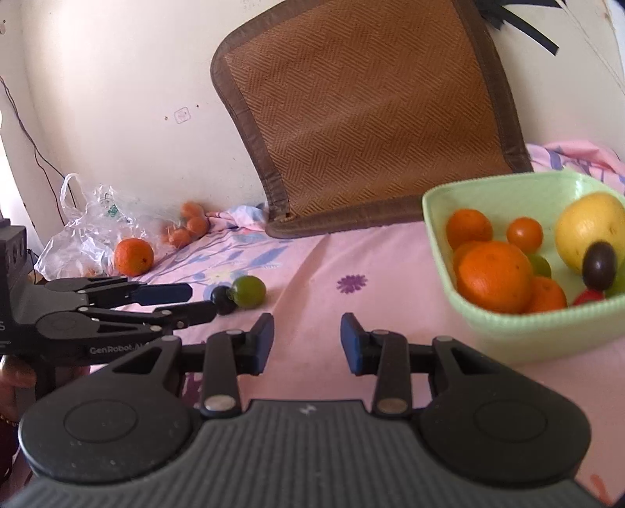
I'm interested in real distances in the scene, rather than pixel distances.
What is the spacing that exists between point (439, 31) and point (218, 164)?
39.6 cm

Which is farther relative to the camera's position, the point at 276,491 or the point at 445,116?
the point at 445,116

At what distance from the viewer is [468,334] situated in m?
0.147

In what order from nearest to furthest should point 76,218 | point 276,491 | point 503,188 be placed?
point 276,491 < point 503,188 < point 76,218

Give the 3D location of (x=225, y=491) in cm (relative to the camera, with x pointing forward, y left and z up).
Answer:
(3.3, 1.2, -3.8)

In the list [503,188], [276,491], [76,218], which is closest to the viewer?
[276,491]

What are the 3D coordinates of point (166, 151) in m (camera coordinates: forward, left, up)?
(0.480, 0.260, 0.186)

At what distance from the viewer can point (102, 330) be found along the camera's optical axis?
141mm

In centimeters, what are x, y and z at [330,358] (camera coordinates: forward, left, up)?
(17.1, -1.6, -6.7)

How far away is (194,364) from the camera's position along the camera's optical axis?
8.4 cm

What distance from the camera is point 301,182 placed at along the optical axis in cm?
42.6

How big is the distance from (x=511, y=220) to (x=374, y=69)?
0.794 ft

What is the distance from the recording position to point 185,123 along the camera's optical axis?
439 millimetres

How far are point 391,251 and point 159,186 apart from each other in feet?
1.564

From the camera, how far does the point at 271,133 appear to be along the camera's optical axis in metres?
0.399

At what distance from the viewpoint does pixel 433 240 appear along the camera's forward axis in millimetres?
153

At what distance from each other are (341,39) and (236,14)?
6.65 inches

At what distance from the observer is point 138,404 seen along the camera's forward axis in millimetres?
49

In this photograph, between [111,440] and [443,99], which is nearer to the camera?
[111,440]

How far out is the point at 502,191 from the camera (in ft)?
0.668

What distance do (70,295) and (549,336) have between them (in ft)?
0.995

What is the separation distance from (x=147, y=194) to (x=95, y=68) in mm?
326
